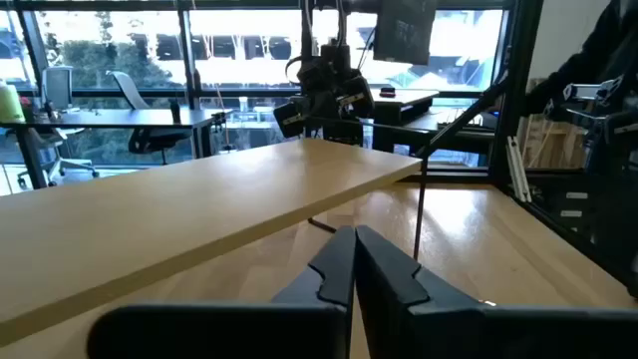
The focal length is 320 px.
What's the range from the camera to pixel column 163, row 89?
Its depth is about 335.8 cm.
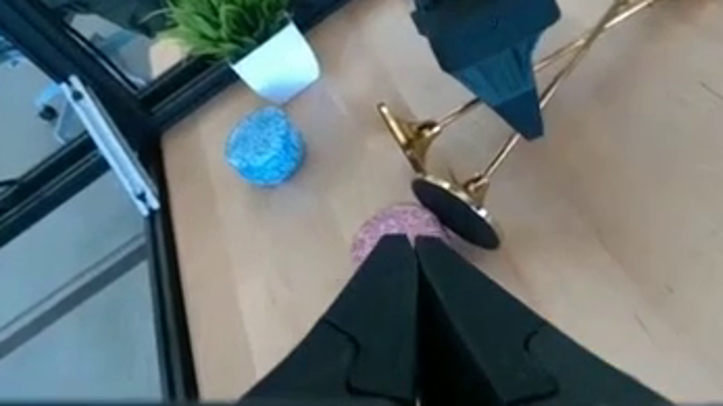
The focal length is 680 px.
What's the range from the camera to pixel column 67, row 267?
Its depth is about 219.6 cm.
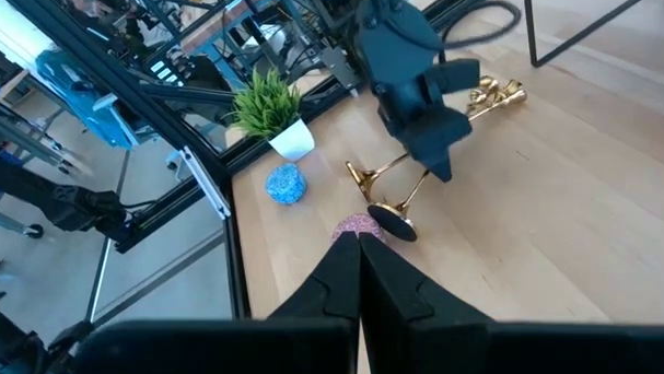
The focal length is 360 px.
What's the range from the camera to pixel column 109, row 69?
Its depth is about 53.8 cm.
